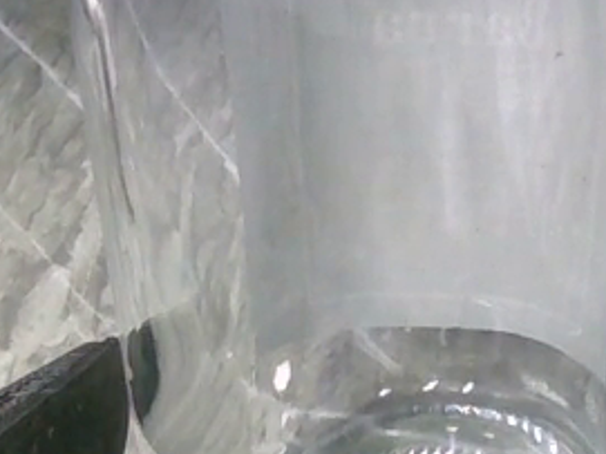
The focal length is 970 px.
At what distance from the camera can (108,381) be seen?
0.140m

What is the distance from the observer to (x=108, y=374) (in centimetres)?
14.0

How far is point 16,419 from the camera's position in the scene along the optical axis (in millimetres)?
113

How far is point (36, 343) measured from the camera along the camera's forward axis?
267mm

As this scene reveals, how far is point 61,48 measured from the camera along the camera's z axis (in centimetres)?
33.5
